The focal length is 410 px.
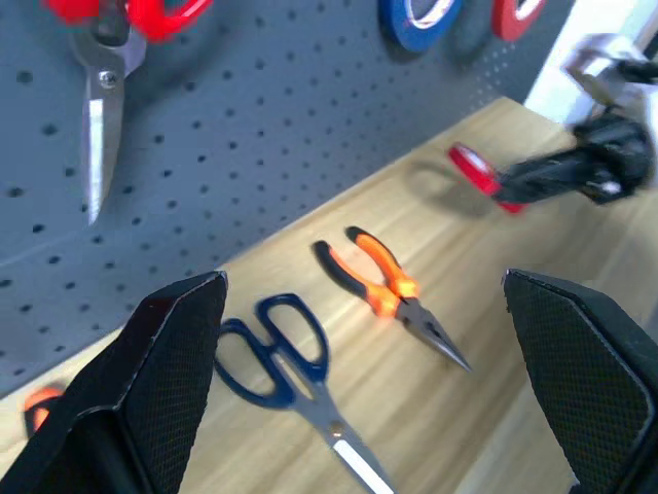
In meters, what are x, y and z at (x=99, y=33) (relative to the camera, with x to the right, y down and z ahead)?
(-0.092, -0.086, 0.162)

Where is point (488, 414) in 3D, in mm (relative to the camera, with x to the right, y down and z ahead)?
(112, 116, 276)

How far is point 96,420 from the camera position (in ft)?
0.19

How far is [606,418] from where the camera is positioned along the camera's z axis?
0.07 metres

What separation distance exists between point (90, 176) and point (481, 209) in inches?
13.80

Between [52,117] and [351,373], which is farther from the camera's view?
[351,373]

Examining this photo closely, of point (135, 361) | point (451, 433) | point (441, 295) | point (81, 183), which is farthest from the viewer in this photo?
point (441, 295)

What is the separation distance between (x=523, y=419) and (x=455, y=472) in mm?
65

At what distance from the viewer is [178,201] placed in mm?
266

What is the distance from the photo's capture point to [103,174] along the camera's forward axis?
209 millimetres

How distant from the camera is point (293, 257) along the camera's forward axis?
1.158ft

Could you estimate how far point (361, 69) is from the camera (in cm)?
31.6

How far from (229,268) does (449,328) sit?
0.19m

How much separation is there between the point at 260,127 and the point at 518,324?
0.23m

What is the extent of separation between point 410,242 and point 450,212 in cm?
6.5

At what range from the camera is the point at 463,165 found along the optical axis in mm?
363

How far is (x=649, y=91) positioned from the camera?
272mm

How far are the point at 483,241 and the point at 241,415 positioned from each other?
0.27 metres

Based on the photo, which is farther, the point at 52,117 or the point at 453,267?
the point at 453,267

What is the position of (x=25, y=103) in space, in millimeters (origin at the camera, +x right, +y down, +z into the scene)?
(-128, -61, 169)

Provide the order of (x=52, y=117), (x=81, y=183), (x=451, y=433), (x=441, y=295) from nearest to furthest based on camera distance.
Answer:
(x=52, y=117) < (x=81, y=183) < (x=451, y=433) < (x=441, y=295)

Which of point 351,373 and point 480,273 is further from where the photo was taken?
point 480,273

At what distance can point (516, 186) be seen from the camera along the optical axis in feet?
1.08
